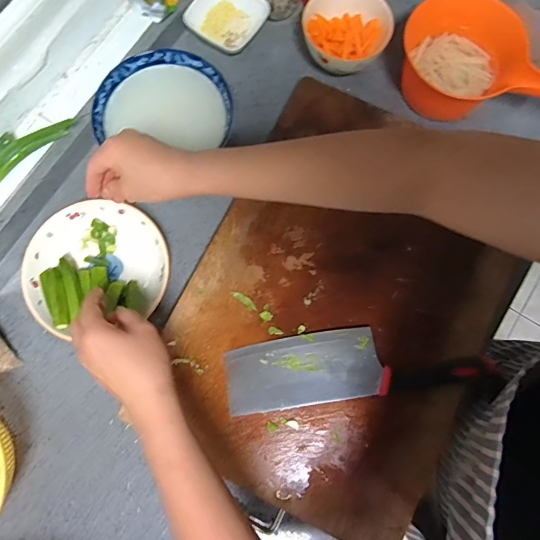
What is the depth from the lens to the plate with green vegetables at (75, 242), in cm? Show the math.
Edges: (20, 270), (169, 270)
Actual size across the line of sight ≈ 18.5 cm
Size in the image = 169 - 20 = 149 px
Focal length ≈ 420 px
Depth = focal length · actual size / size in the image = 420 · 18.5 / 149 = 52.1 cm
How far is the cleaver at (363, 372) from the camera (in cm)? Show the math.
Edges: (228, 403), (492, 365)
Actual size across the line of sight ≈ 31.2 cm
Size in the image = √((492 - 228)² + (403 - 365)²) = 267 px
Depth = focal length · actual size / size in the image = 420 · 31.2 / 267 = 49.1 cm
